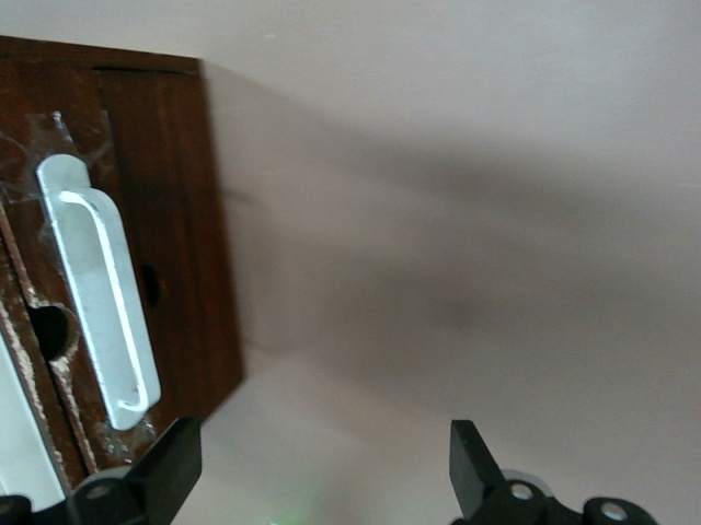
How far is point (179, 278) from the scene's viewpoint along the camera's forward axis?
38.7 cm

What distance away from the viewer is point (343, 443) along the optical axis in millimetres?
511

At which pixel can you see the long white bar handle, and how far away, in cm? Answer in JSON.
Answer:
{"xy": [99, 291], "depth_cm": 30.5}

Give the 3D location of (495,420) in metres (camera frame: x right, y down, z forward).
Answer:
(0.140, 0.150, 0.418)

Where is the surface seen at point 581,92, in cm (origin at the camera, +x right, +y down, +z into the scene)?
(15.5, -12.0, 28.8)

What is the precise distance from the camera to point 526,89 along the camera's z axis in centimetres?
29.9

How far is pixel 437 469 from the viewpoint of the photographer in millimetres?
472

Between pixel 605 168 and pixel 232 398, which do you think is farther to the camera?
pixel 232 398

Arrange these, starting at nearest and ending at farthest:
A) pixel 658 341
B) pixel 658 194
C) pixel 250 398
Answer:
pixel 658 194 < pixel 658 341 < pixel 250 398

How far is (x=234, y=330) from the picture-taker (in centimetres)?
48.8

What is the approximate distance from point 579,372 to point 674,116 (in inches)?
8.31

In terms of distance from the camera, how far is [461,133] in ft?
1.07

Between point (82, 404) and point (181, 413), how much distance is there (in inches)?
4.62

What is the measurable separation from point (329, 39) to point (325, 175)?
0.11 m

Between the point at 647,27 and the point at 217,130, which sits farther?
the point at 217,130

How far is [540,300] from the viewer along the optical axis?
35.5 centimetres

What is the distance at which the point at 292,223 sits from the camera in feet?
1.35

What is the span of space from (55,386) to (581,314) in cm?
40.3
